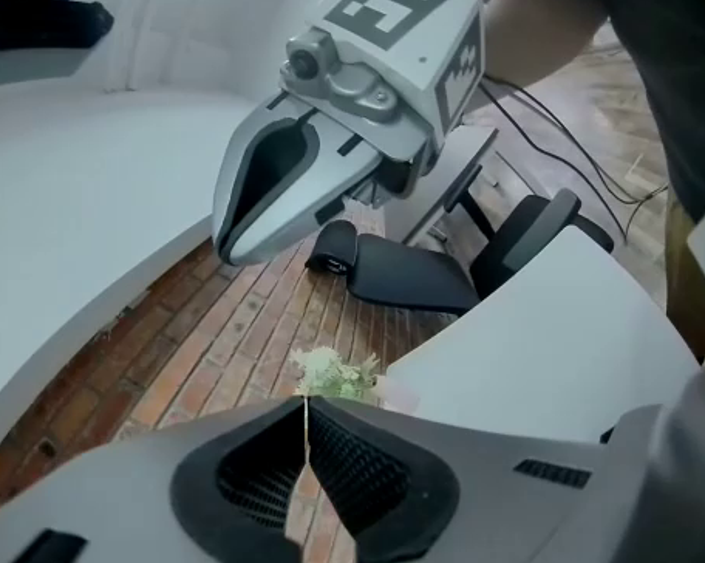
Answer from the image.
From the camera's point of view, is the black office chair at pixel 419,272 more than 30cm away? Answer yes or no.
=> Yes
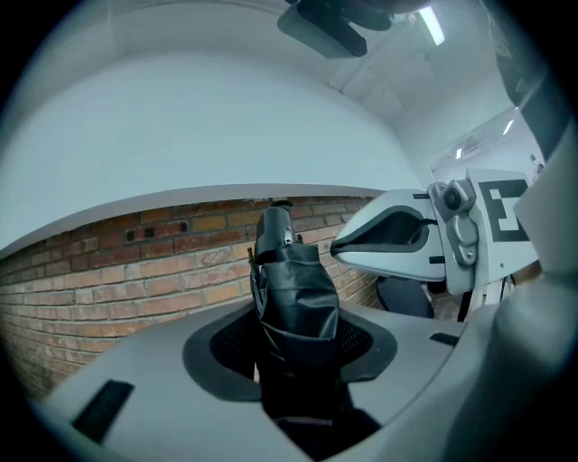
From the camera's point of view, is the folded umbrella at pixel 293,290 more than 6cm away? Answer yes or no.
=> Yes
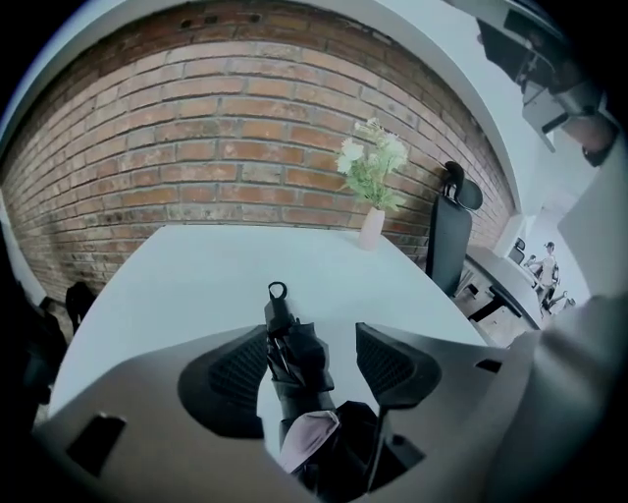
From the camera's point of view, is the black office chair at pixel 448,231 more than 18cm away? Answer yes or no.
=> Yes
